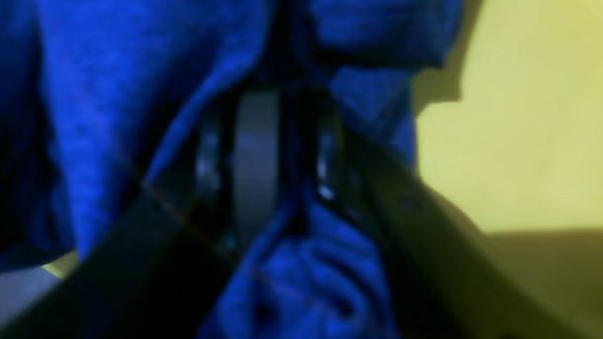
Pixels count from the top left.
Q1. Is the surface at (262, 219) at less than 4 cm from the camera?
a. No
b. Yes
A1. a.

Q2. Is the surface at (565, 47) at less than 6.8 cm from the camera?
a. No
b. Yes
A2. a.

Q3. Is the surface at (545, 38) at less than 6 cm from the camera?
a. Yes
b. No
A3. b.

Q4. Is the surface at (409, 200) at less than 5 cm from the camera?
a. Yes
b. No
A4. b.

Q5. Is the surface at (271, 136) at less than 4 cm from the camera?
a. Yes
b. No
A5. b.

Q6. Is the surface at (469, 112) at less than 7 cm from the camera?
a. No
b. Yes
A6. a.

